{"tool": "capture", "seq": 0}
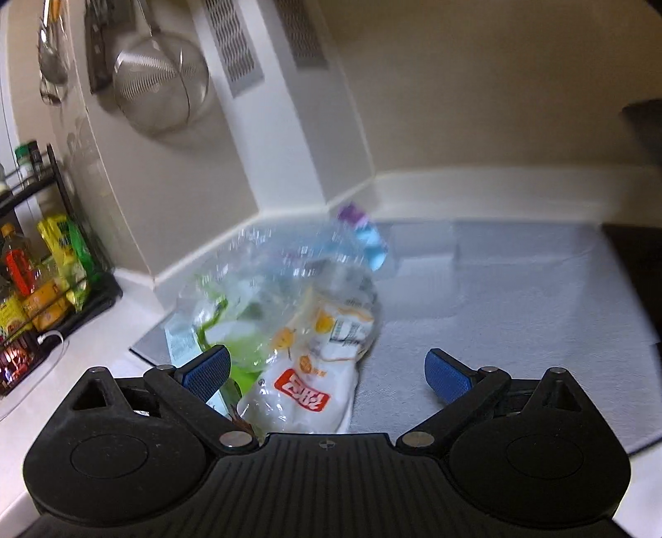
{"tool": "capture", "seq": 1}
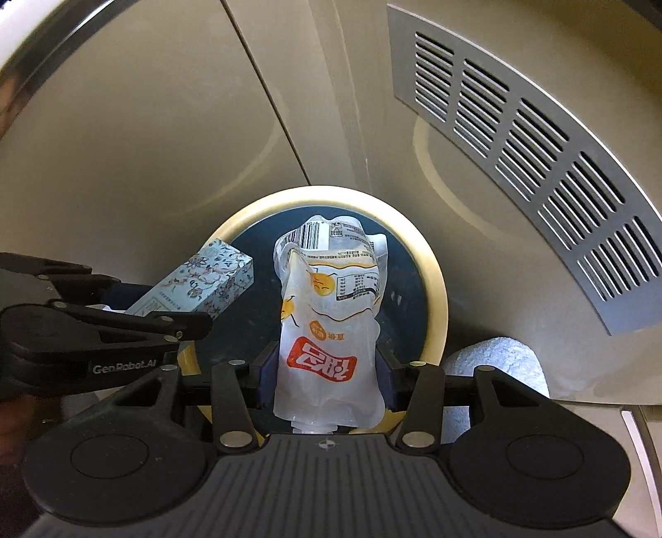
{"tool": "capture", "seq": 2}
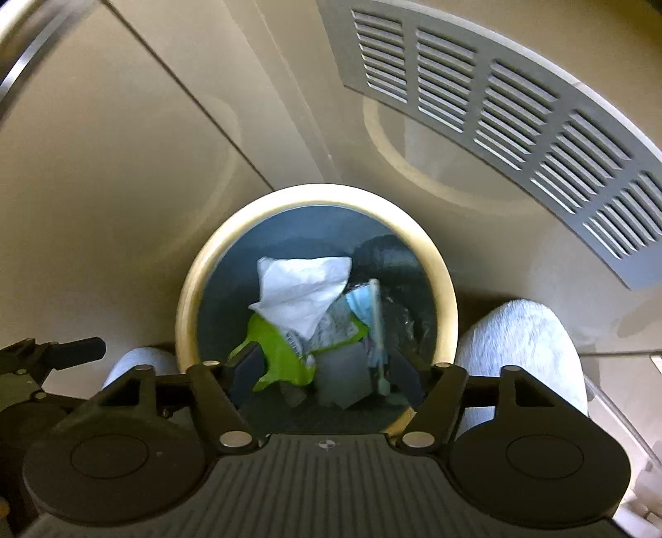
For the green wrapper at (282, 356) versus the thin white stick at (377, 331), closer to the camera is the green wrapper.
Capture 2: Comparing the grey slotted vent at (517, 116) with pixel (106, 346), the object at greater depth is pixel (106, 346).
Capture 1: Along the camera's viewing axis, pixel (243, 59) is 21.8 centimeters out.
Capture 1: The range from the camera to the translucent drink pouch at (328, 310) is 14.4 centimeters.
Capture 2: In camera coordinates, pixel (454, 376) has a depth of 8.6 centimeters.
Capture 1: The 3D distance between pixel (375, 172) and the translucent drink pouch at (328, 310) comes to 25.9 centimeters.
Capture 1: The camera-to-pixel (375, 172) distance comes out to 35.4 centimeters.
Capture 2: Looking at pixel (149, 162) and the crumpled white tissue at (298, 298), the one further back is the crumpled white tissue at (298, 298).
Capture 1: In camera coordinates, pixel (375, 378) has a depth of 12.7 centimeters.
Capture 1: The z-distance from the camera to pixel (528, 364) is 22.8 centimeters.
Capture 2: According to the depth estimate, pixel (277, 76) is 24.9 centimeters from the camera.
